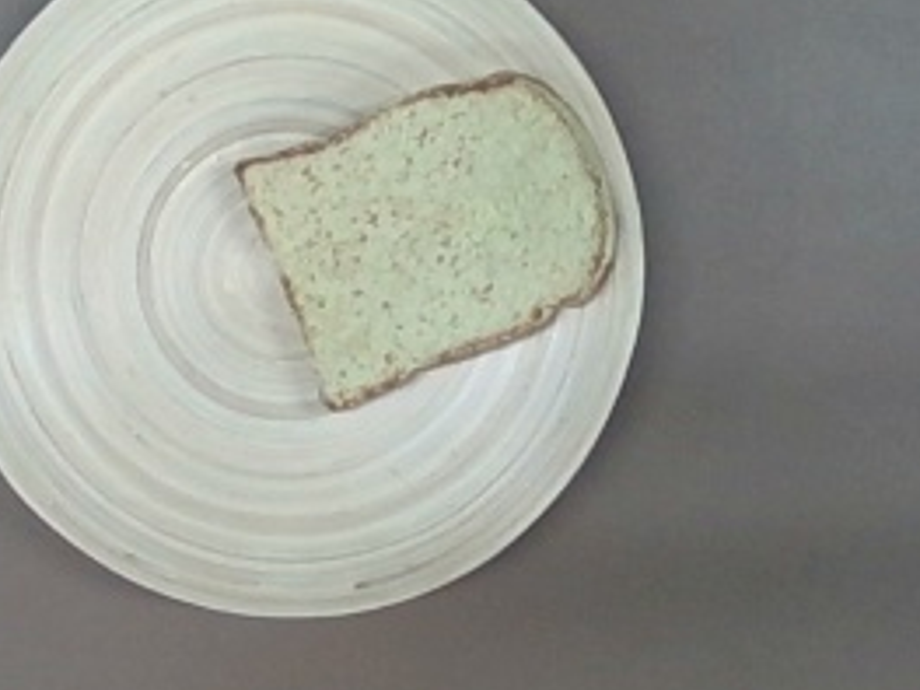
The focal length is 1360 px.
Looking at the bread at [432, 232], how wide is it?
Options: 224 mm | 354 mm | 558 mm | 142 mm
142 mm
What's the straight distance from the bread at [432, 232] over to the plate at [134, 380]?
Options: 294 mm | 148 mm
148 mm
